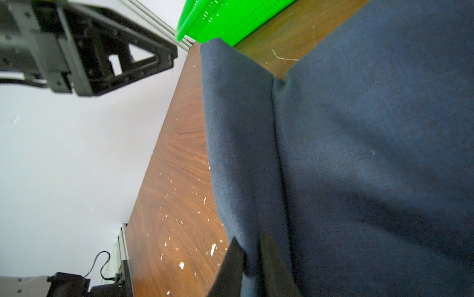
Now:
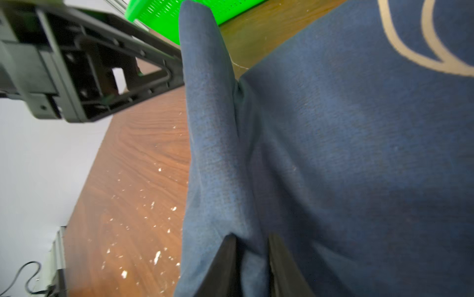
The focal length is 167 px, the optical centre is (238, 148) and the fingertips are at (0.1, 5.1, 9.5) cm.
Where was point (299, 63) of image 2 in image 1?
[363, 41]
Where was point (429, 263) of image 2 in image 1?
out of view
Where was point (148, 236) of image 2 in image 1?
[202, 230]
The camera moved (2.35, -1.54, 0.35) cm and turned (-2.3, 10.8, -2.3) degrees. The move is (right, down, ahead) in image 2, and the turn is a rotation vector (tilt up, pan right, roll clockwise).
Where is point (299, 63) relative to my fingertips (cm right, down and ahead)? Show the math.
In image 1: (363, 41)
Lens distortion: small
Without the rotation = (363, 41) rotated by (2.3, -10.8, 2.3) degrees = (326, 48)
Parallax in x = 326 − 299 = 27 px
Pixels from centre = 326 − 238 = 88 px
Depth = (focal length × move right − pixels from centre × move ahead) / parallax = (167 × 2.35 − 88 × 0.35) / 27 = (392.45 − 30.8) / 27 = 361.65 / 27 = 13.4 cm
Right of the camera ≈ 4.9 cm
Down from the camera ≈ -6.4 cm
From the fingertips = (right, down, depth) − fingertips = (4.9, -6.4, 13.4) − (0.1, 5.1, 9.5) = (4.8, -11.5, 3.9) cm
Would closing now pinch that exact spot? no
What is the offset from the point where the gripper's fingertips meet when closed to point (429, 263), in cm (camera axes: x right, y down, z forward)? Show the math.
In image 1: out of view, so can't triangulate
Estimated depth ≈ 8.0 cm
Right of the camera ≈ 9.2 cm
Down from the camera ≈ 5.2 cm
From the fingertips = (right, down, depth) − fingertips = (9.2, 5.2, 8.0) − (0.1, 5.1, 9.5) = (9.1, 0.1, -1.5) cm
Would closing now pinch that exact spot? no
